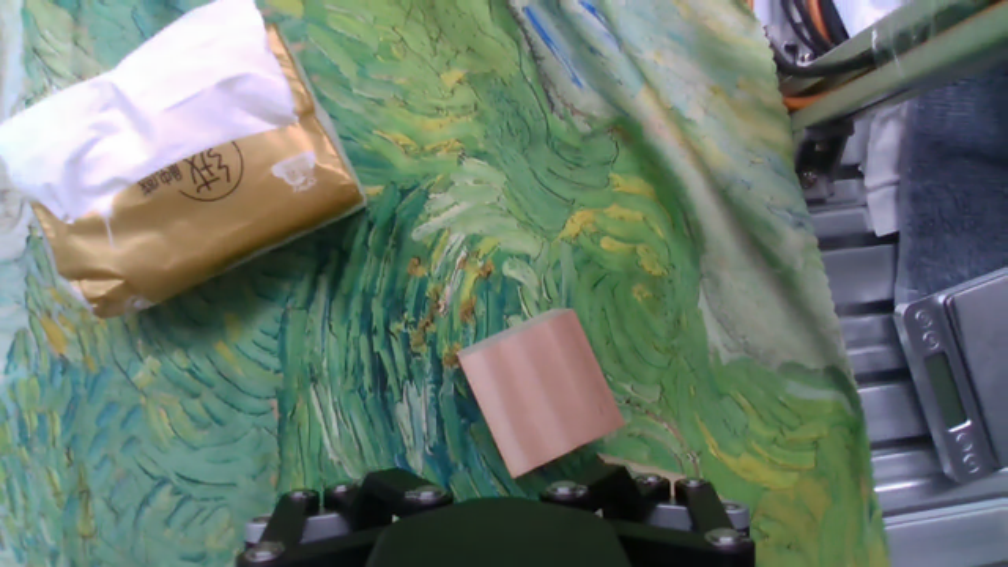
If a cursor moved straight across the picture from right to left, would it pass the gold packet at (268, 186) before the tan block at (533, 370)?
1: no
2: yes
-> 1
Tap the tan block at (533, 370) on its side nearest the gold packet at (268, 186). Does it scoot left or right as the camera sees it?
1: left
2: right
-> 2
